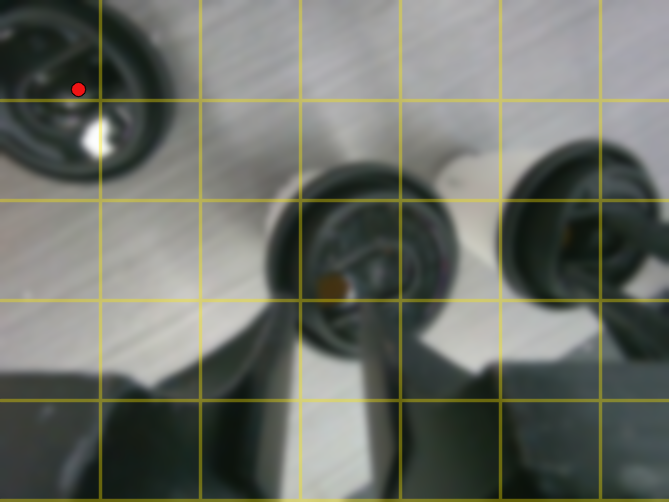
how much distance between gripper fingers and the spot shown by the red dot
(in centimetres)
15.2 cm.
